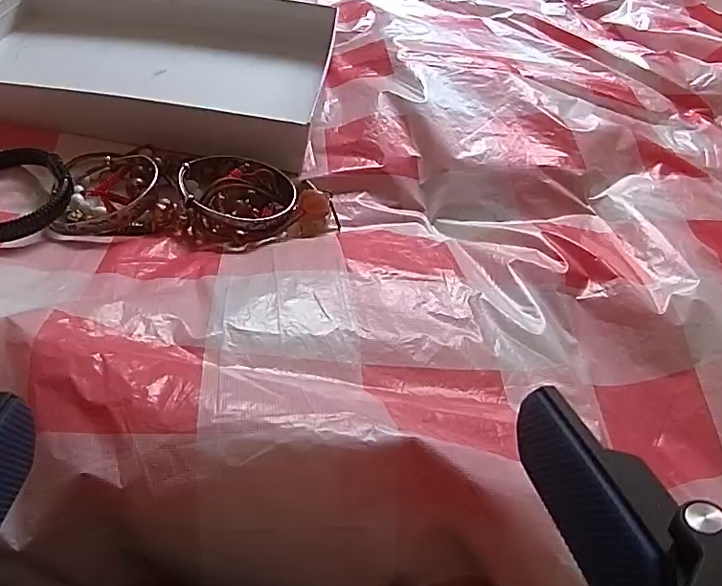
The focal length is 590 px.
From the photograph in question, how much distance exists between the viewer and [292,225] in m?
0.297

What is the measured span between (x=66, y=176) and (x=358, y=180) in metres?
0.167

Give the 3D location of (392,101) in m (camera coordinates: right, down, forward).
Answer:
(0.023, -0.127, 0.382)

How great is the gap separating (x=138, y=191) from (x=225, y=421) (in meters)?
0.172

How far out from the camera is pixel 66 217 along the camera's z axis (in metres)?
0.275

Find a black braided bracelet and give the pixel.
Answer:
(9, 198)

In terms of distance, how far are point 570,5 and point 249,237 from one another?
59.6 centimetres

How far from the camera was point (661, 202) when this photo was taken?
0.340 meters

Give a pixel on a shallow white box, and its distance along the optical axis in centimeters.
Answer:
(119, 110), 31.4 centimeters

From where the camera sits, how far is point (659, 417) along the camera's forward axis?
9.16 inches

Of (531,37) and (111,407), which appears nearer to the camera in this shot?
(111,407)

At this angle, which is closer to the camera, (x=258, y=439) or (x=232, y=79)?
(x=258, y=439)

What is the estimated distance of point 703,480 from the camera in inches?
8.34

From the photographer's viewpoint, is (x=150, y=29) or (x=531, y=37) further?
(x=531, y=37)

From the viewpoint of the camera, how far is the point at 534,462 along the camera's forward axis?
0.113 meters

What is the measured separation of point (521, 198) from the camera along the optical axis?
1.112 ft

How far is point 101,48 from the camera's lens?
1.333ft

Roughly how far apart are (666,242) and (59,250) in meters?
0.326

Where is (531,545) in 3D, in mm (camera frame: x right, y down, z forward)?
(51, 73, 155)

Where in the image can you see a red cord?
[109, 193]
